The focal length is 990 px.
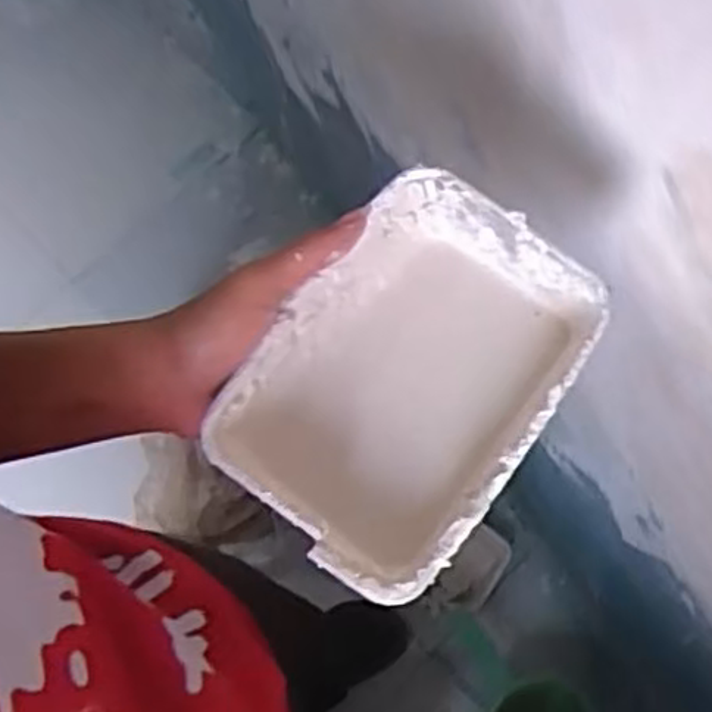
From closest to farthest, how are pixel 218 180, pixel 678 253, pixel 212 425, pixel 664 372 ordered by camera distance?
pixel 212 425, pixel 678 253, pixel 664 372, pixel 218 180

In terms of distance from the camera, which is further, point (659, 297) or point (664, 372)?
point (664, 372)

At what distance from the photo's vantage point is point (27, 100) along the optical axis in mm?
1732

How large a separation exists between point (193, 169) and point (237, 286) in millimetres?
1215

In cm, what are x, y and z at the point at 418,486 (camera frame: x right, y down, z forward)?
(3.3, 6.7, 50.5)

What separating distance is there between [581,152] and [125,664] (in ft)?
1.150

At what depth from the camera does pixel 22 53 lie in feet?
5.659

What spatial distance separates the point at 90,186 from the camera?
67.65 inches

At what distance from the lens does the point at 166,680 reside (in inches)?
17.71

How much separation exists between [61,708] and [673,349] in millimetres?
373

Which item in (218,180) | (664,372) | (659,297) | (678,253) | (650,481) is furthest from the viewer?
(218,180)

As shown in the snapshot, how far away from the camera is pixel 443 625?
1.304 m

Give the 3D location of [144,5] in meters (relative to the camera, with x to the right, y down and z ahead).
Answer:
(-0.342, -0.580, 1.708)

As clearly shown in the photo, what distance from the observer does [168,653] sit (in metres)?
0.459

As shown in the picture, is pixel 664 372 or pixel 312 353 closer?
pixel 312 353

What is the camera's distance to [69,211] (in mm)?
1737

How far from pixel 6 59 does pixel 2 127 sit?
4.32 inches

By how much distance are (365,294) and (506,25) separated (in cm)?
18.2

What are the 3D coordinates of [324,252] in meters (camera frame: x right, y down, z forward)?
(-0.013, -0.046, 0.446)

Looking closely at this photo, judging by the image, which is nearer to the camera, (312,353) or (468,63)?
(312,353)

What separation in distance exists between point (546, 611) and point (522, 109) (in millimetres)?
902

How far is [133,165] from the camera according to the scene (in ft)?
5.456

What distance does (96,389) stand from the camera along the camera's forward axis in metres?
0.447
